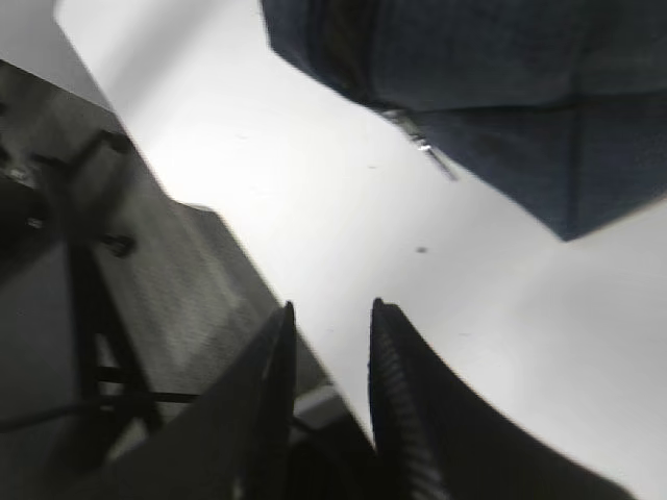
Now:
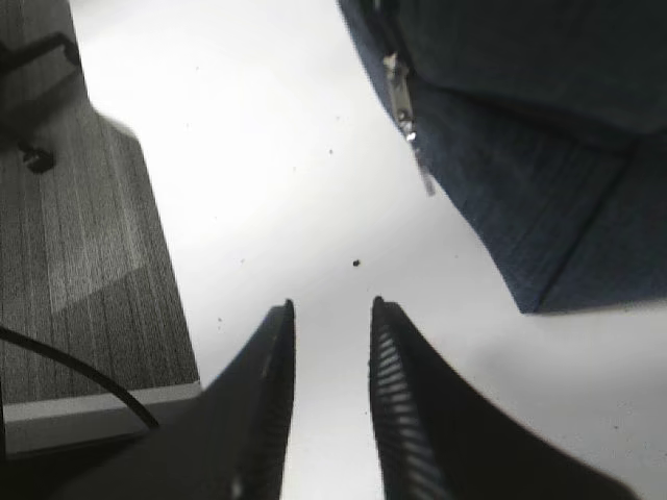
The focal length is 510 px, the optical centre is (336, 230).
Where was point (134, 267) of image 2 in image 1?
[235, 306]
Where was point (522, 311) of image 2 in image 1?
[565, 240]
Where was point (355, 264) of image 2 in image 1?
[421, 251]
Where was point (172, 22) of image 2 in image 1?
[206, 104]
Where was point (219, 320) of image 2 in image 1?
[331, 326]
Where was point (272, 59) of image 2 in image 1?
[296, 106]
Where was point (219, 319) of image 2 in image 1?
[330, 326]
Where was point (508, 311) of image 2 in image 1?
[550, 246]
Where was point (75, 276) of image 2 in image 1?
[187, 332]
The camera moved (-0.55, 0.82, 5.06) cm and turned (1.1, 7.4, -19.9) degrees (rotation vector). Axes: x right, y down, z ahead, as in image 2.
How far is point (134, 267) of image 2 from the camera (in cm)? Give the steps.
Match in image 1: (235, 306)
Lens distortion: small
Corrected for the turn = (235, 306) rotated by (-1.1, -7.4, 19.9) degrees = (143, 267)
Parallax in x = 143 - 134 = 9 px, too small to triangulate
Depth ≈ 132.4 cm
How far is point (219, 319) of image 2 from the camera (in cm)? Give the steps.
Match in image 1: (330, 326)
Lens distortion: small
Corrected for the turn = (330, 326) rotated by (-1.1, -7.4, 19.9) degrees = (230, 318)
Parallax in x = 230 - 219 = 11 px
Pixels from centre = 230 - 336 = -106 px
Depth = (focal length * move right - pixels from centre * move ahead) / parallax = (510 * (-0.55) - (-106) * 5.06) / 11 = (-280.5 - (-536.36)) / 11 = 255.86 / 11 = 23.3 cm
